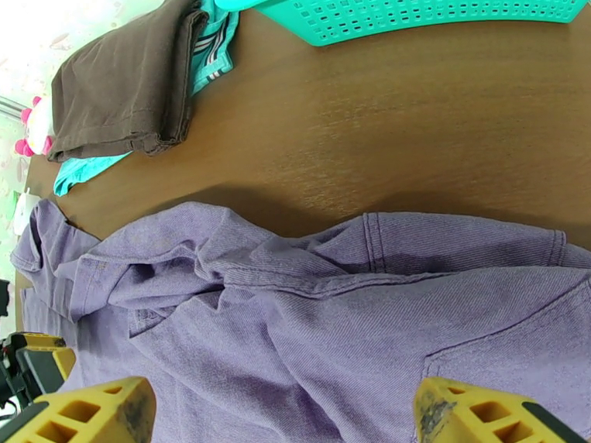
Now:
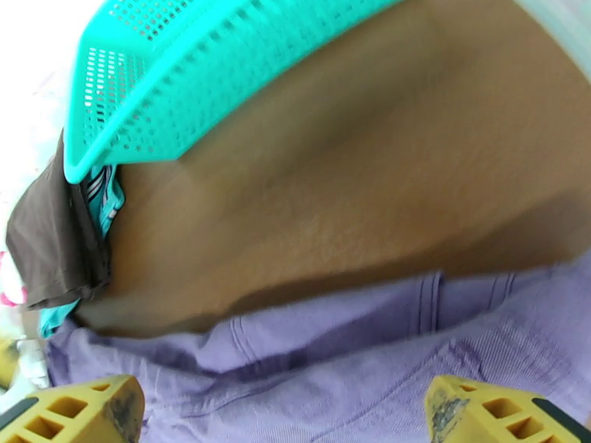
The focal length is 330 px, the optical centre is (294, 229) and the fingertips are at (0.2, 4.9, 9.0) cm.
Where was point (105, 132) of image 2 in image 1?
out of view
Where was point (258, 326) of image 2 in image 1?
[400, 226]
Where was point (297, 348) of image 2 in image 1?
[438, 254]
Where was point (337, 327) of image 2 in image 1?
[482, 246]
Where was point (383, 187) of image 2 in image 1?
[522, 147]
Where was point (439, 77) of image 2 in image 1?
[574, 90]
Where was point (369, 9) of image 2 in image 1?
[536, 16]
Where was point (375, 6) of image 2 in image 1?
[540, 16]
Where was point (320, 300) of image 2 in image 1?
[471, 217]
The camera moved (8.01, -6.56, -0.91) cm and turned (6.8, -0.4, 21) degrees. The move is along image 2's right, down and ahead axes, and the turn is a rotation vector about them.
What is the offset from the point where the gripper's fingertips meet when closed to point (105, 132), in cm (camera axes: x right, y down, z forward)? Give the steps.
Same point in image 1: out of view, so can't triangulate
Estimated depth ≈ 18.1 cm
Right of the camera ≈ -12.4 cm
Down from the camera ≈ -6.4 cm
Offset = (right, down, depth) − fingertips = (-12.4, -6.4, 18.1) − (0.2, 4.9, 9.0) = (-12.6, -11.3, 9.1) cm
Between the fingers? no
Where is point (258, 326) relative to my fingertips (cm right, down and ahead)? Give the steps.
Same point in image 1: (400, 226)
Lens distortion: small
With the camera's turn undone = (400, 226) rotated by (-6.8, 0.4, -21) degrees = (401, 226)
Disparity in x = 401 − 258 = 143 px
Pixels from centre = 401 − 294 = 107 px
Depth = (focal length × move right − pixels from centre × move ahead) / disparity = (330 × 8.01 − 107 × (-0.91)) / 143 = (2643.3 − (-97.37)) / 143 = 2740.67 / 143 = 19.2 cm
Right of the camera ≈ -2.2 cm
Down from the camera ≈ 5.9 cm
Offset = (right, down, depth) − fingertips = (-2.2, 5.9, 19.2) − (0.2, 4.9, 9.0) = (-2.4, 1.0, 10.2) cm
Between the fingers? no
